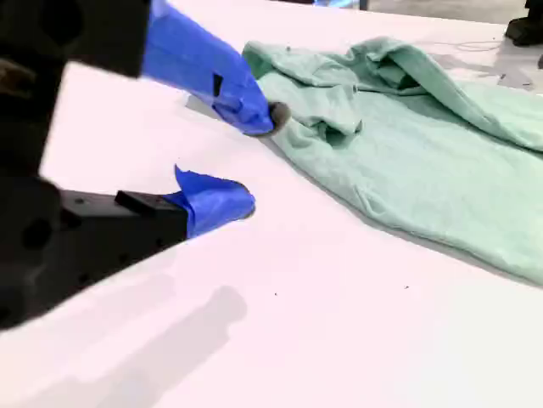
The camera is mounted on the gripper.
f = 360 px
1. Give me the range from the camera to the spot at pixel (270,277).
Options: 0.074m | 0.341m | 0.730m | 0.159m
0.159m
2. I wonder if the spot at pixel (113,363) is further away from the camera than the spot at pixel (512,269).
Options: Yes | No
No
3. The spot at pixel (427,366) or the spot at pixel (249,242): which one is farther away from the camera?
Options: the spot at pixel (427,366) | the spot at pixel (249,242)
the spot at pixel (249,242)
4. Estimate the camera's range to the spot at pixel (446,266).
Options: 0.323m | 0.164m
0.164m
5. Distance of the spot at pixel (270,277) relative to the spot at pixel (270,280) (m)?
0.002m
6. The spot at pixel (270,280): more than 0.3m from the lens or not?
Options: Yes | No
No
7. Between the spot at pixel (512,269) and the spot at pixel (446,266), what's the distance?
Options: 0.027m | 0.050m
0.027m
